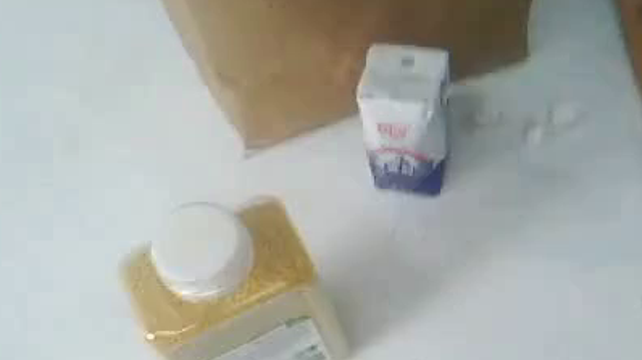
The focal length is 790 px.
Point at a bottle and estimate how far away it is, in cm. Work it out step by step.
Location: (229, 299)
Edges: (149, 341), (310, 260)
Size in the image = sqrt((310 - 149)**2 + (341 - 260)**2) = 180 px
True size ~ 7.8 cm
Distance = focal length * true size / size in the image = 790 * 7.8 / 180 = 34.2 cm
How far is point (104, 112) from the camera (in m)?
0.57
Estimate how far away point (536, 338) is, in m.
0.47
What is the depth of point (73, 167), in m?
0.55
